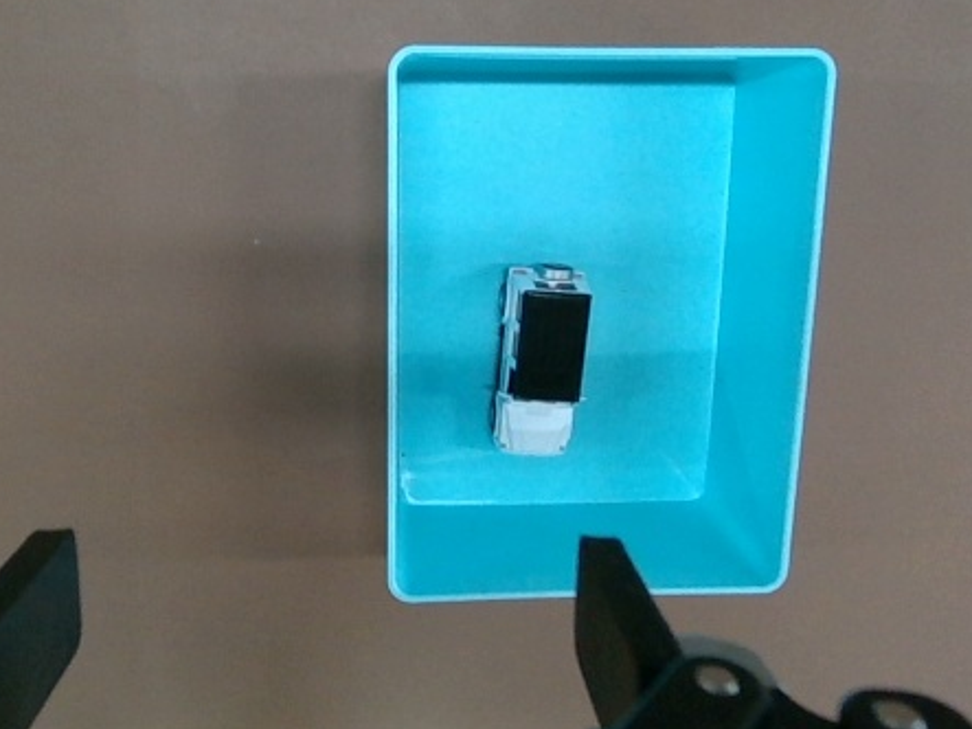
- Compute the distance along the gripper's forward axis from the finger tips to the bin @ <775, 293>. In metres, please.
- 0.343 m
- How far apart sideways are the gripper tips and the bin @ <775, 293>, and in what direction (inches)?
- 9.6 in to the right
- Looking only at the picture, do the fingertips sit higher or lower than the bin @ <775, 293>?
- lower
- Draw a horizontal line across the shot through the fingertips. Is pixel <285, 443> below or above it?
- above
